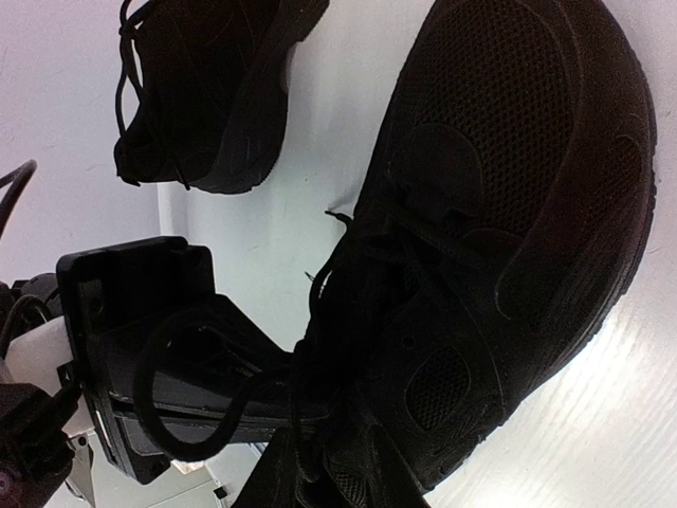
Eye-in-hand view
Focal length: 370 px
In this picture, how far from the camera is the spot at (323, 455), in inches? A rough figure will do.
4
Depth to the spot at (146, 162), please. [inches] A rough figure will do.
9
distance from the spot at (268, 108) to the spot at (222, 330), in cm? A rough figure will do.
17
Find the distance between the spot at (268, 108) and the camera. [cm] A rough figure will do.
24
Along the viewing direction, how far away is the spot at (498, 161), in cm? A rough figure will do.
8
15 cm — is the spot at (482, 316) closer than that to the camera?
yes
